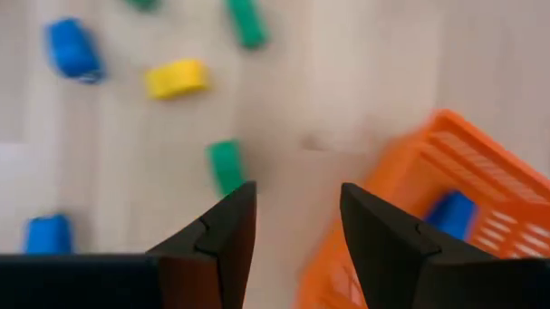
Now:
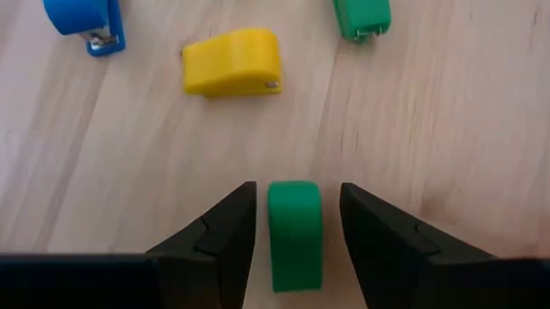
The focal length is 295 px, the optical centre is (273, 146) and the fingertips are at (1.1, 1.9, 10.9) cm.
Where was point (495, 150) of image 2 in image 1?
[341, 101]
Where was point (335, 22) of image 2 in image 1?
[236, 34]
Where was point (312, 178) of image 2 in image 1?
[235, 134]
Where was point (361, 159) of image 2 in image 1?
[264, 118]
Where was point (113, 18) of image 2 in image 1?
[95, 59]
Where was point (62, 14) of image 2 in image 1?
[68, 66]
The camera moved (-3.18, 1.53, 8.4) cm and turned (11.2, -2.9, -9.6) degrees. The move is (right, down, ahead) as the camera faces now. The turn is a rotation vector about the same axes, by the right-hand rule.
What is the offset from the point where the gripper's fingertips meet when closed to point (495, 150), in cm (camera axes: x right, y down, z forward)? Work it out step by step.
Match in image 1: (341, 101)
Lens distortion: small
With the camera's turn undone = (341, 101) rotated by (-11.2, 2.9, 9.6) degrees = (358, 172)
Disparity in x = 358 - 495 = -137 px
Pixels from centre = 358 - 273 = 85 px
Depth = (focal length × move right - pixels from centre × move ahead) / disparity = (295 × (-3.18) - 85 × 8.4) / (-137) = (-938.1 - 714) / (-137) = -1652.1 / (-137) = 12.1 cm
Right of the camera = (x - centre x) × depth / focal length = (495 - 273) × 12.1 / 295 = 9.1 cm
Down from the camera = (y - centre y) × depth / focal length = (150 - 146) × 12.1 / 295 = 0.2 cm
Offset = (right, down, depth) - fingertips = (9.1, 0.2, 12.1) - (1.1, 1.9, 10.9) = (8.0, -1.7, 1.2) cm
Between the fingers? no
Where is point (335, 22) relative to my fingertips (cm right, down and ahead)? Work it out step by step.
Match in image 1: (236, 34)
Lens distortion: small
With the camera's turn undone = (236, 34) rotated by (-11.2, 2.9, 9.6) degrees = (266, 93)
Disparity in y = 93 - 22 = 71 px
Pixels from centre = 93 - 146 = -53 px
Depth = (focal length × move down - pixels from centre × move ahead) / disparity = (295 × 1.53 - (-53) × 8.4) / 71 = (451.35 - (-445.2)) / 71 = 896.55 / 71 = 12.6 cm
Right of the camera = (x - centre x) × depth / focal length = (335 - 273) × 12.6 / 295 = 2.6 cm
Down from the camera = (y - centre y) × depth / focal length = (22 - 146) × 12.6 / 295 = -5.3 cm
Offset = (right, down, depth) - fingertips = (2.6, -5.3, 12.6) - (1.1, 1.9, 10.9) = (1.5, -7.2, 1.7) cm
Between the fingers? no
